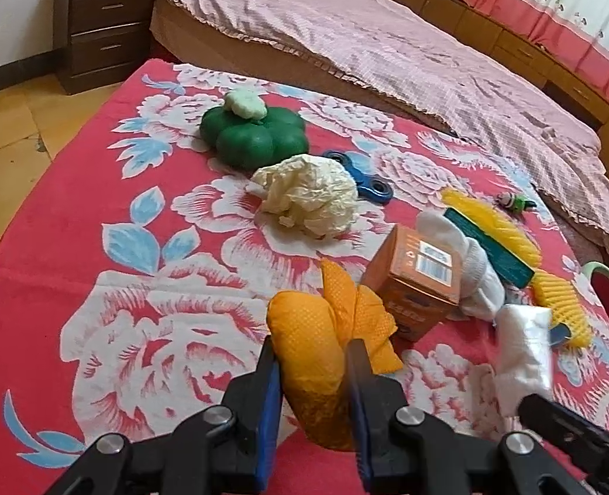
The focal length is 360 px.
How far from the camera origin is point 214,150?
28.8cm

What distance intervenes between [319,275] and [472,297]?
0.106 metres

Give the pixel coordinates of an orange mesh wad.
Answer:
(318, 331)

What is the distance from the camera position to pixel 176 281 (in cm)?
19.8

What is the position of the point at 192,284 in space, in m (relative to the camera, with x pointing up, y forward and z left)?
(-0.021, 0.200, 0.065)

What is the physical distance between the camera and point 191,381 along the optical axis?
0.163 metres

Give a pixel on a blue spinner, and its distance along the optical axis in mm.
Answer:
(371,185), 303 mm

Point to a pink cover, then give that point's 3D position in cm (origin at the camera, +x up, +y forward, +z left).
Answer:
(382,44), at (62.3, 96.0, -23.4)

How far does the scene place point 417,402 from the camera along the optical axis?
18.5 centimetres

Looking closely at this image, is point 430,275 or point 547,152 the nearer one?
point 430,275

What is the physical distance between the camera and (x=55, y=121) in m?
1.084

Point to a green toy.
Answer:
[254, 132]

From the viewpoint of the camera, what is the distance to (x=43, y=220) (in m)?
0.194

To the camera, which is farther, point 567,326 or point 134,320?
point 567,326

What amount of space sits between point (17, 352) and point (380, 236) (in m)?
0.257

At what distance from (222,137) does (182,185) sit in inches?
2.02

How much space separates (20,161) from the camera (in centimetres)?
91.4

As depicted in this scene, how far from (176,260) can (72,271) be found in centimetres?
6.5

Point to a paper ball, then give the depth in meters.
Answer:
(309,193), 0.231 meters

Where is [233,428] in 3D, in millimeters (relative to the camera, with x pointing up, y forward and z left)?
(-41, 73, 17)

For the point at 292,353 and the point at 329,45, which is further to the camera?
the point at 329,45

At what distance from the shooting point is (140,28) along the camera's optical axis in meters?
1.241
